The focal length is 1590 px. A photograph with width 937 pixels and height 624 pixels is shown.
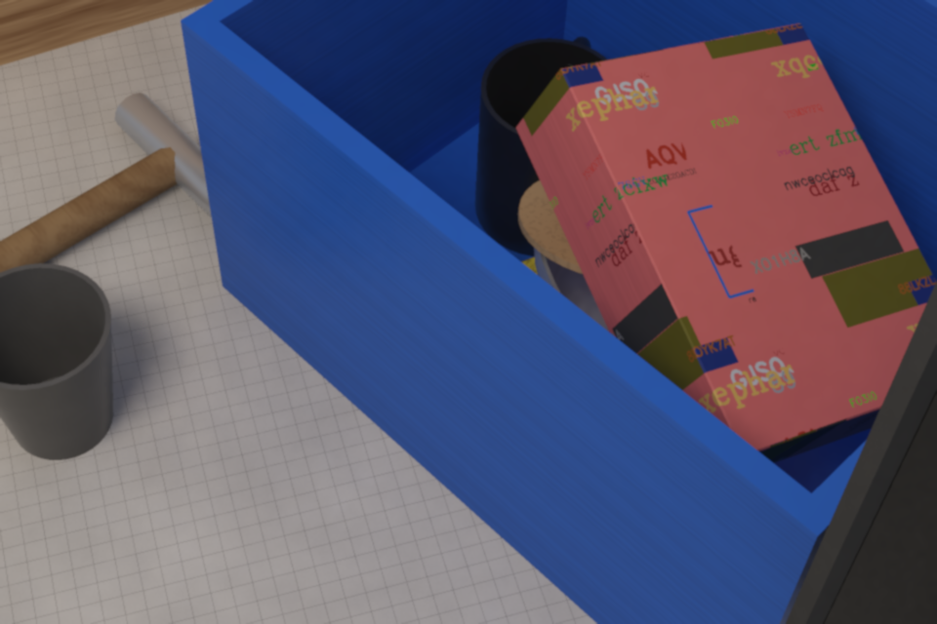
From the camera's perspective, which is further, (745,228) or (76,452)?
(76,452)

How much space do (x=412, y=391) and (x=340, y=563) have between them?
103 mm

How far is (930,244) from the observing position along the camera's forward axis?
3.016ft

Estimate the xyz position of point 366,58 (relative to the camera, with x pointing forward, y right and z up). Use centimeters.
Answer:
(90.8, -5.8, 14.5)

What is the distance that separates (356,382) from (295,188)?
0.458 feet

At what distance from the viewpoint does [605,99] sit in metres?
0.765

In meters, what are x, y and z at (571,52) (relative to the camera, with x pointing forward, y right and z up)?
(0.953, 0.062, 0.156)

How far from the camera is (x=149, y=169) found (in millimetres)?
991

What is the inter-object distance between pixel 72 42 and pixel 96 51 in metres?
0.018

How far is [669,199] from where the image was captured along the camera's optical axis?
0.754 m

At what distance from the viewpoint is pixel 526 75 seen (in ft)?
3.179

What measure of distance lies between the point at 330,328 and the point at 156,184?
185mm

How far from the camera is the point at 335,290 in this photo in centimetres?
84.5

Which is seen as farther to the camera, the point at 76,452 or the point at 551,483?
the point at 76,452

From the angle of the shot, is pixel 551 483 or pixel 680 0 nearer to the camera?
pixel 551 483

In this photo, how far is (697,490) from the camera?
0.682 metres

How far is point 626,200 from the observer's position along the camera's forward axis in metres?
0.745

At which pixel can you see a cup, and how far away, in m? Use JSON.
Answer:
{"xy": [48, 348], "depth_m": 0.905}

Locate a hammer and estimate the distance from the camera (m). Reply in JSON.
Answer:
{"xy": [117, 190], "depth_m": 0.981}
